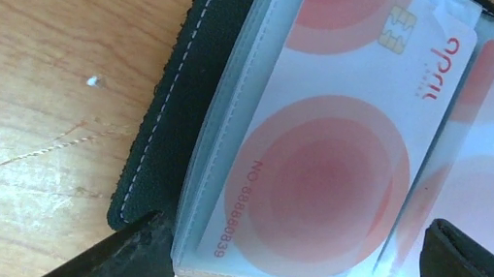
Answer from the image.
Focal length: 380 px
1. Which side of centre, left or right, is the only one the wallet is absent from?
left
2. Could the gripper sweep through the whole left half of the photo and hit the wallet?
no
